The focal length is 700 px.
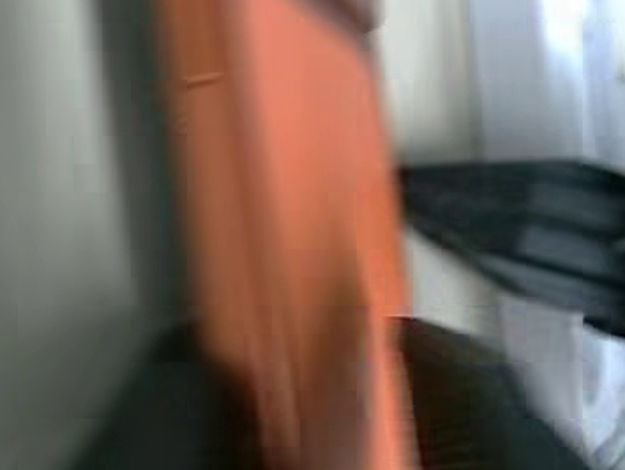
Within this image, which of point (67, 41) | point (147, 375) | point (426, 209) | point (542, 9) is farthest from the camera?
point (542, 9)

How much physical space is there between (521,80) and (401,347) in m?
0.156

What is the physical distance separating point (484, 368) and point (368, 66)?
0.077 metres

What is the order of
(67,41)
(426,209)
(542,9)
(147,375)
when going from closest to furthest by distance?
1. (147,375)
2. (67,41)
3. (426,209)
4. (542,9)

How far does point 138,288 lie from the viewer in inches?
3.81

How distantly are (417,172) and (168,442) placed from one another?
0.108 meters

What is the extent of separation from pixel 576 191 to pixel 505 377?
0.298 feet

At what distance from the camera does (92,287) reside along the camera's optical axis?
90mm

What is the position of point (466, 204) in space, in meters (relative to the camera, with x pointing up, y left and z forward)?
(0.006, -0.032, 0.152)

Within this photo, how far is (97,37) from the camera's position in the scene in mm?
98

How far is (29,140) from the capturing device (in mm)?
86

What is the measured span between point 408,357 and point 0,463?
5.2 centimetres

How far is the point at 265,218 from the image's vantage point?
0.258 ft

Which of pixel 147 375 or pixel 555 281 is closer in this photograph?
pixel 147 375

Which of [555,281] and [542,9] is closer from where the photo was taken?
[555,281]

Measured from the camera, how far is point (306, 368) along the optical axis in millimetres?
84

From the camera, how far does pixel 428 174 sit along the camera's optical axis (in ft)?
0.503

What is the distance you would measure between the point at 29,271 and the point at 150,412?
1.14 inches

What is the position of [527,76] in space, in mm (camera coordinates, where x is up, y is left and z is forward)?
(49, -66, 227)

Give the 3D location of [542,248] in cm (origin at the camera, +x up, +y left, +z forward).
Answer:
(-0.3, -4.9, 15.5)

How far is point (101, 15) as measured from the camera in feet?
0.325

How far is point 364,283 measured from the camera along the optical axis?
0.373ft
